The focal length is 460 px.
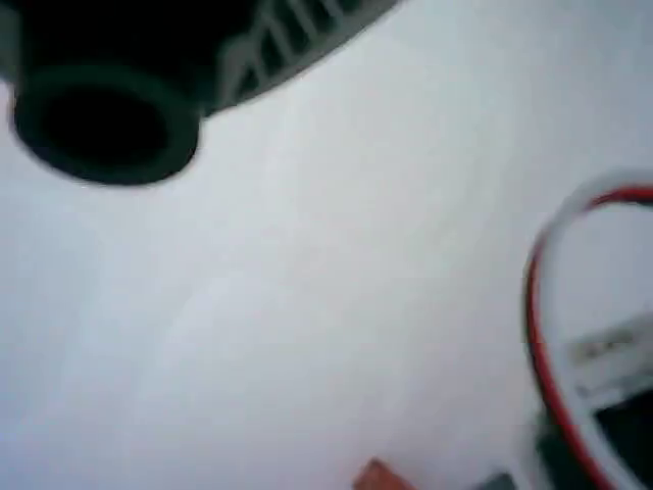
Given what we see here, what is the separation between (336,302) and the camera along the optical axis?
258 mm

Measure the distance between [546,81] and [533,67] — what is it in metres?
0.01

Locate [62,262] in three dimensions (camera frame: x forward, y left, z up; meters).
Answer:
(0.245, 0.136, -0.013)

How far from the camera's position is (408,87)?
24.7 cm

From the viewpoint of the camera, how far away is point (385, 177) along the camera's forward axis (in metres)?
0.25

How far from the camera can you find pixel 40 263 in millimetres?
244

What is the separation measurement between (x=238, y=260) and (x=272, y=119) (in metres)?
0.08

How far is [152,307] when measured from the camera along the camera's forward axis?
251mm

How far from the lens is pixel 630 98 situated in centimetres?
25.6

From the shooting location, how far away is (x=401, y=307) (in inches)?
10.26

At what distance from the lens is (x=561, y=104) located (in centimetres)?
25.4

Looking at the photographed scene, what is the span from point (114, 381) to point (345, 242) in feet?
0.48

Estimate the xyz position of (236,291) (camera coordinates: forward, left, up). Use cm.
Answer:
(25.3, 4.6, -2.9)

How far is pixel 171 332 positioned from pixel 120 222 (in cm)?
6.5
